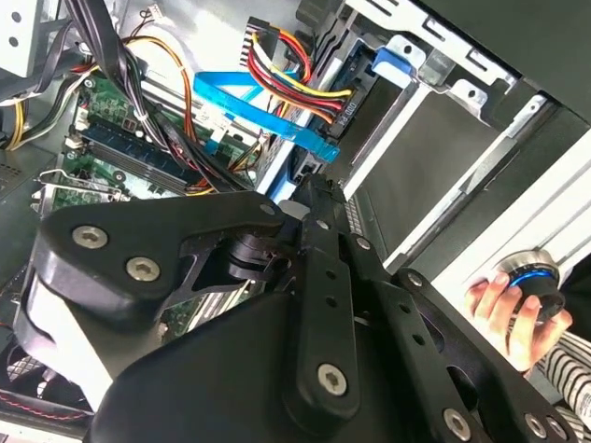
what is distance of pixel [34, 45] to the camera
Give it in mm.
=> 151 millimeters
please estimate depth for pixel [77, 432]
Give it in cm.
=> 30.9 centimeters
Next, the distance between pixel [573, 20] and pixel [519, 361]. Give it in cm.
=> 37.9 centimeters
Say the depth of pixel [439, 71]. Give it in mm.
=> 165 millimeters
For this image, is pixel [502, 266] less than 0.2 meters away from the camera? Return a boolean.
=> false
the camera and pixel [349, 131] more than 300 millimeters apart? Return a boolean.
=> false
